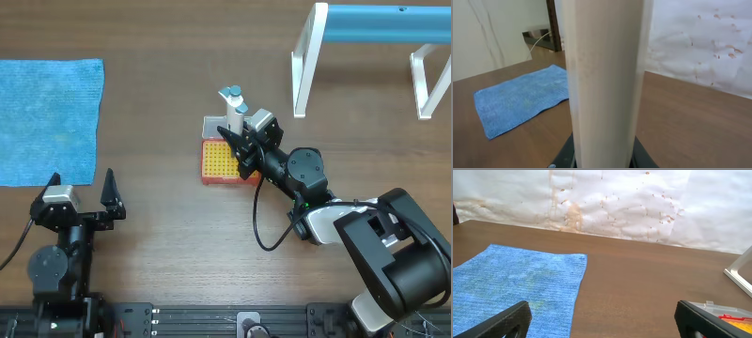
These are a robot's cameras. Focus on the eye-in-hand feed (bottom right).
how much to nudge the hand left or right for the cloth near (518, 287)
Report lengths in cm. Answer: Left 18.7cm
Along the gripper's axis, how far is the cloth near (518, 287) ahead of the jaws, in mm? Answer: 179mm
